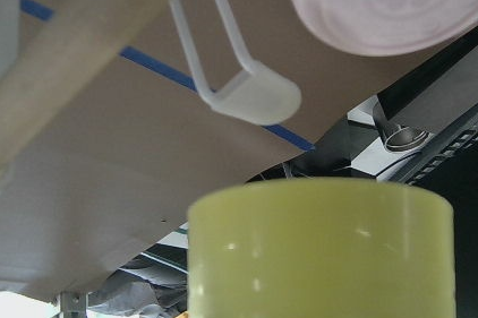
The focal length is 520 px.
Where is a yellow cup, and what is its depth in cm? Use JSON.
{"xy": [323, 308], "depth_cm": 10.7}
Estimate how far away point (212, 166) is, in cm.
47.5
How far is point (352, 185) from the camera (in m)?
0.115
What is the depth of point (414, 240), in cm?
11.7
